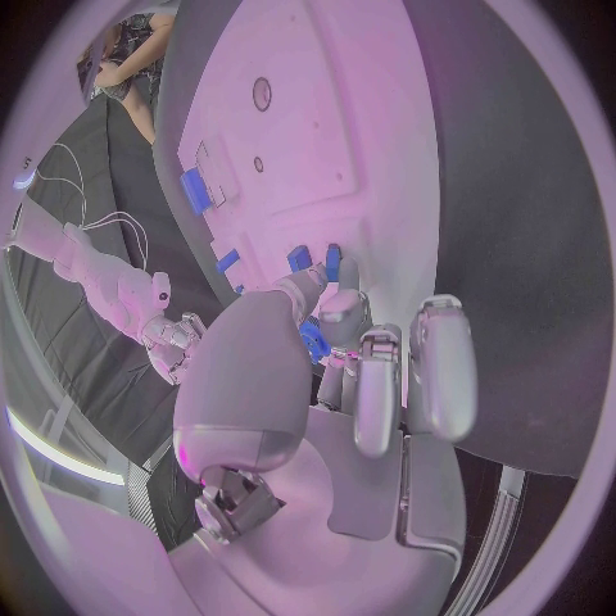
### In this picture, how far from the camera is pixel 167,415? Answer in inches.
34.4 in.

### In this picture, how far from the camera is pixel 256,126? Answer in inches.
4.4 in.

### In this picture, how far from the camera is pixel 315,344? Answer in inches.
9.3 in.

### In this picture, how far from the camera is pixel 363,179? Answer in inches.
3.7 in.

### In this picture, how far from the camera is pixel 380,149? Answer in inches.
3.1 in.

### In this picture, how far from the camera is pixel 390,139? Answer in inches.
2.8 in.

